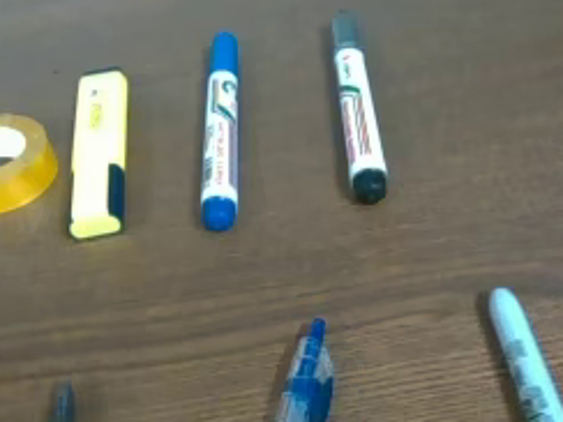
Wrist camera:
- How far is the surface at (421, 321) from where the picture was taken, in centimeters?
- 27.9 centimeters
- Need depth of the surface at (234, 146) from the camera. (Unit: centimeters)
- 34.4 centimeters
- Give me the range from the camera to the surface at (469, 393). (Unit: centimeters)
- 25.7 centimeters
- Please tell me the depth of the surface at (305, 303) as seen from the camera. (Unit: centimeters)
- 29.0 centimeters
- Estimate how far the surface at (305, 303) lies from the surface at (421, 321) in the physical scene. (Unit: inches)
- 1.7 inches
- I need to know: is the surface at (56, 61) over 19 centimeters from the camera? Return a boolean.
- true
